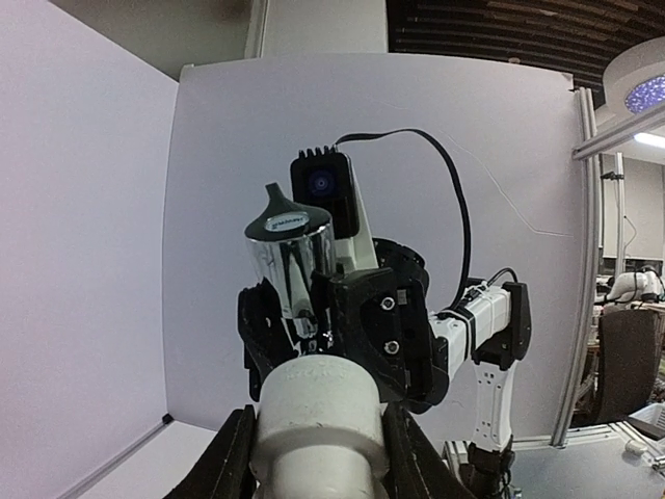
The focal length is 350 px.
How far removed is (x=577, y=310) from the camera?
2.258ft

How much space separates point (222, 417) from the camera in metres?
0.830

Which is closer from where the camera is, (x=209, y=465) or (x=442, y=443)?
(x=209, y=465)

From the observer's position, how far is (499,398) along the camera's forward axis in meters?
0.482

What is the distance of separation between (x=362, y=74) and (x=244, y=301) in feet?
2.566

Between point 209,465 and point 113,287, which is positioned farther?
point 113,287

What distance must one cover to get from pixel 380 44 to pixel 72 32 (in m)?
1.209

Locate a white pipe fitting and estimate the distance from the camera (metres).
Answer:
(314, 417), 0.079 metres

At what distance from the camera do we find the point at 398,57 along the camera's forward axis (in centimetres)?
75.0

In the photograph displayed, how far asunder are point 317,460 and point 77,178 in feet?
2.258

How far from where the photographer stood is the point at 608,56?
73.84 inches

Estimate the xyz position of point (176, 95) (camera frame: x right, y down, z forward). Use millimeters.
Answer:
(-399, -401, 843)

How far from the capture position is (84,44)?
50.1 cm

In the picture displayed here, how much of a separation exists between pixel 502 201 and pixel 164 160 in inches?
32.52

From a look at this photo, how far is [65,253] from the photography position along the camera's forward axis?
53.2 cm

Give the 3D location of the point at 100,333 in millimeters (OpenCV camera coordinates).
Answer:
(-467, 187, 622)

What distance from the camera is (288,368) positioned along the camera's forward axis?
9.8 centimetres

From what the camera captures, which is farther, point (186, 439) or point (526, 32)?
point (526, 32)
